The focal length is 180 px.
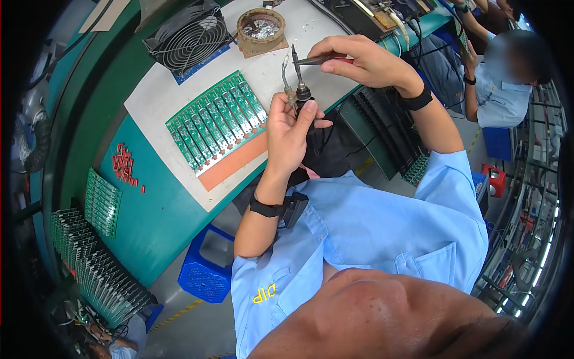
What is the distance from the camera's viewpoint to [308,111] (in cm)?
24.4

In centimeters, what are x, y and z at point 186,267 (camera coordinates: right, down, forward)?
(-48.5, 41.3, 66.9)

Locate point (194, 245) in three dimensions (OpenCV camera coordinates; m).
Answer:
(-0.454, 0.320, 0.731)

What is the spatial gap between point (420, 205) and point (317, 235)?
0.624ft

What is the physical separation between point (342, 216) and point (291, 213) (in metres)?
0.094

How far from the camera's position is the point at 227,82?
0.906ft

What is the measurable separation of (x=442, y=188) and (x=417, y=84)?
0.171 metres

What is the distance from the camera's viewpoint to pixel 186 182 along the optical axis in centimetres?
31.2

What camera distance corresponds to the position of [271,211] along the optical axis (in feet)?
1.055

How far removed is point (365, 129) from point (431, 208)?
489 mm

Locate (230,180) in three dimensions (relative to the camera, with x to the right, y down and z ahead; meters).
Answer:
(-0.112, 0.006, 0.322)

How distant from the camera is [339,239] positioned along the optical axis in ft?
0.927

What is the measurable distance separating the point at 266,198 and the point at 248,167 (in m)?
0.065

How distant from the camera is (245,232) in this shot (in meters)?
0.343

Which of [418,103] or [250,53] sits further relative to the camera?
[250,53]

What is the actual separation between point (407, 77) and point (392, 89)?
0.187 feet

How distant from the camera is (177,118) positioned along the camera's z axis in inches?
10.76

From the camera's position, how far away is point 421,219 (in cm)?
20.4

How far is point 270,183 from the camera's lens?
289mm
